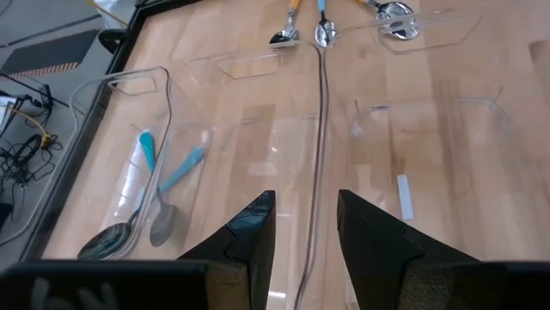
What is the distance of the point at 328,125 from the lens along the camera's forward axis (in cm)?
33.5

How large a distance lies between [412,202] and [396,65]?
172mm

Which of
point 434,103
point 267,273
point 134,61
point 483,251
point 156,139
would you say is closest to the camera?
point 267,273

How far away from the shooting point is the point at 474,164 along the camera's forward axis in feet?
0.852

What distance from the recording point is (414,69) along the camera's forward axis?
32.6 centimetres

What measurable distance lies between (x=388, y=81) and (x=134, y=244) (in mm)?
379

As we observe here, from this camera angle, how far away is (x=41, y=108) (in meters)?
2.484

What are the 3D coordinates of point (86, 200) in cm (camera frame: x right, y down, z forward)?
(-30.1, 6.7, 43.5)

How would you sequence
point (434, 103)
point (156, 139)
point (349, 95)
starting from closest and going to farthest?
point (434, 103) → point (349, 95) → point (156, 139)

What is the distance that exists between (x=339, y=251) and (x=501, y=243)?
0.436 ft

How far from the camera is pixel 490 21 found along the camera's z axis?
319 millimetres

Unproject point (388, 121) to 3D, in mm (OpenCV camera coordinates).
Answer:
(124, -40, 309)

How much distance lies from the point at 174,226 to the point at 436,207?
29.6cm

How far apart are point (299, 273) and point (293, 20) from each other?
37.0cm

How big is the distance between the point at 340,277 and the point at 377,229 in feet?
0.698

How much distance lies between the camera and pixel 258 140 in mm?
362

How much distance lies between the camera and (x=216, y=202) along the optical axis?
0.344 m

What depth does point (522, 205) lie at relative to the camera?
23.3cm

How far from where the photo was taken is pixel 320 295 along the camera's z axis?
259mm

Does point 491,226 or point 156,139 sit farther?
point 156,139

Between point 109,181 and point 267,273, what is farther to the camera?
point 109,181

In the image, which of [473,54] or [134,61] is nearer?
[473,54]

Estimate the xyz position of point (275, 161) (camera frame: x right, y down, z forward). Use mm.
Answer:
(-2, 5, 340)
